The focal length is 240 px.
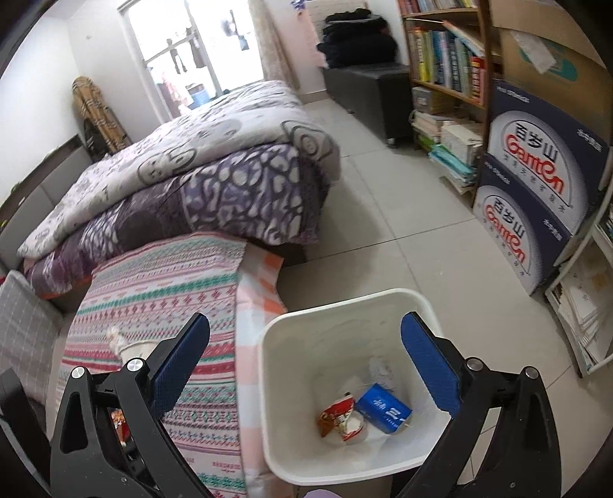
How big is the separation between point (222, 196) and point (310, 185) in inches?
7.70

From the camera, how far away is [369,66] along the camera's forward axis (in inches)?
41.23

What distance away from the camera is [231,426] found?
0.701 ft

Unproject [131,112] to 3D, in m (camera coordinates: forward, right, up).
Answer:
(1.744, -1.951, 1.534)

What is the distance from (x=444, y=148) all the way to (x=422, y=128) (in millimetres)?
192

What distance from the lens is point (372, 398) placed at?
0.35 m

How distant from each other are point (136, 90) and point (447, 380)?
2984 mm

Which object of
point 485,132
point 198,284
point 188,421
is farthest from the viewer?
point 485,132

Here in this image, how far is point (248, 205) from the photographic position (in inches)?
18.56

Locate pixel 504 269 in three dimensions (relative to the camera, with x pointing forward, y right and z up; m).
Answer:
(0.506, 0.574, -0.054)

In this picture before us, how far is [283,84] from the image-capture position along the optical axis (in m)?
1.16

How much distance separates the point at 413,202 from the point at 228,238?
630 millimetres

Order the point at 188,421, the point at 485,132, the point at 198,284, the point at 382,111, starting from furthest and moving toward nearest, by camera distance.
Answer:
1. the point at 382,111
2. the point at 485,132
3. the point at 198,284
4. the point at 188,421

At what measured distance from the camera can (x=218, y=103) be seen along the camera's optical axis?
42.83 inches

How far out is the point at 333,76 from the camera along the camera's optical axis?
1443mm

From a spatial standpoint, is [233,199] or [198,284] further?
[233,199]

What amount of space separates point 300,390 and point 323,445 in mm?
131

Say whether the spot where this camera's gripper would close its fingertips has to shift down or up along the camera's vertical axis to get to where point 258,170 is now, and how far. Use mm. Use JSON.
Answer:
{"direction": "up", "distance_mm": 202}

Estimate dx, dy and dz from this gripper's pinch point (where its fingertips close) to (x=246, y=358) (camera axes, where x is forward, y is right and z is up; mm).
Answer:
(145, -78, -102)

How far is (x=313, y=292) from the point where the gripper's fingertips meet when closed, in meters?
0.51

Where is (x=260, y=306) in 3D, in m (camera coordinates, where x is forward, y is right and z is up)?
(0.337, -0.068, -0.082)

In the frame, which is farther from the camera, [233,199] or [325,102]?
[325,102]

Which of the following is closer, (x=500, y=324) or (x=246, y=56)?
(x=500, y=324)

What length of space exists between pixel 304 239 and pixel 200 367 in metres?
0.35

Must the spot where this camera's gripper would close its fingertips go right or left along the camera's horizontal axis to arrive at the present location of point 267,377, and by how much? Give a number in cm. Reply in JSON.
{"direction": "left", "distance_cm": 4.9}

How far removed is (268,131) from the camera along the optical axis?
0.49 meters

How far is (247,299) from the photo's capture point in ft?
1.12
